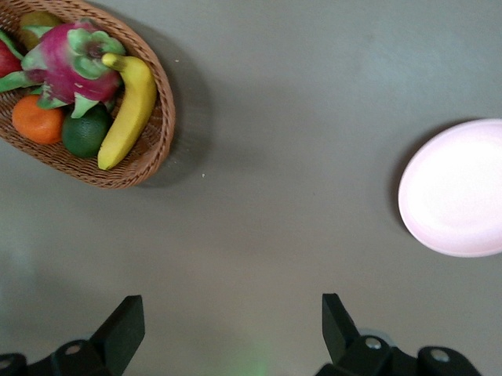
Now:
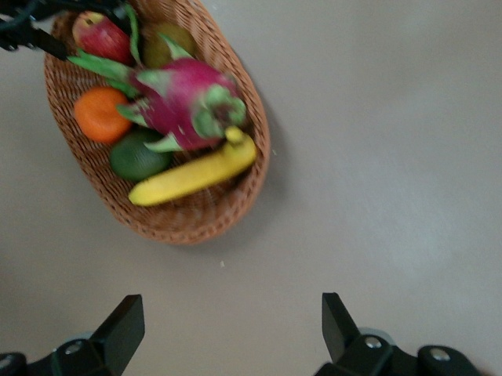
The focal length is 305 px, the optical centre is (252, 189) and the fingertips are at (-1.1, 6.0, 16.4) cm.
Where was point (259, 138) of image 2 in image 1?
[142, 53]
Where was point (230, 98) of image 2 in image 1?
[90, 34]
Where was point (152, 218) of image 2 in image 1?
[127, 171]
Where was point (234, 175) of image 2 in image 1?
[154, 99]
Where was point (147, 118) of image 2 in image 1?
[59, 97]
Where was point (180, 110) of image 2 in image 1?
[64, 70]
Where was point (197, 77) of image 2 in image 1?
[57, 36]
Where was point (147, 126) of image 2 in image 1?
[65, 103]
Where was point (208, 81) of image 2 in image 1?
[66, 33]
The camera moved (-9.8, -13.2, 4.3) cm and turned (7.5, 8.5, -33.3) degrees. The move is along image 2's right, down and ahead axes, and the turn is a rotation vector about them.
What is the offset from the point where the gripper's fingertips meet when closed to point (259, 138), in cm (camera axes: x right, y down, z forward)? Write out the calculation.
Same point in image 1: (142, 53)
Lens distortion: small
With the camera's turn undone = (142, 53) rotated by (-7.5, -8.5, 33.3) degrees = (182, 43)
Parallax in y = 43 - 138 = -95 px
Pixels from centre = 43 - 189 = -146 px
Depth = (focal length * move down - pixels from centre * move ahead) / parallax = (305 * (-13.2) - (-146) * 4.3) / (-95) = (-4026 - (-627.8)) / (-95) = -3398.2 / (-95) = 35.8 cm
Right of the camera = (x - centre x) * depth / focal length = (259 - 252) * 35.8 / 305 = 0.8 cm
Down from the camera = (y - centre y) * depth / focal length = (138 - 189) * 35.8 / 305 = -6.0 cm
From the fingertips = (right, down, depth) - fingertips = (0.8, -6.0, 35.8) - (-1.1, 6.0, 16.4) = (1.9, -12.0, 19.4) cm
Between the fingers? no
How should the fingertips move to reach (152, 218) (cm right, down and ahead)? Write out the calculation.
Same point in image 1: (127, 171)
Lens distortion: small
With the camera's turn undone = (127, 171) rotated by (-7.5, -8.5, 33.3) degrees = (97, 126)
Parallax in y = 126 - 218 = -92 px
Pixels from centre = 126 - 189 = -63 px
Depth = (focal length * move down - pixels from centre * move ahead) / parallax = (305 * (-13.2) - (-63) * 4.3) / (-92) = (-4026 - (-270.9)) / (-92) = -3755.1 / (-92) = 40.8 cm
Right of the camera = (x - centre x) * depth / focal length = (152 - 252) * 40.8 / 305 = -13.4 cm
Down from the camera = (y - centre y) * depth / focal length = (218 - 189) * 40.8 / 305 = 3.9 cm
From the fingertips = (right, down, depth) - fingertips = (-13.4, 3.9, 40.8) - (-1.1, 6.0, 16.4) = (-12.3, -2.1, 24.4) cm
Between the fingers? no
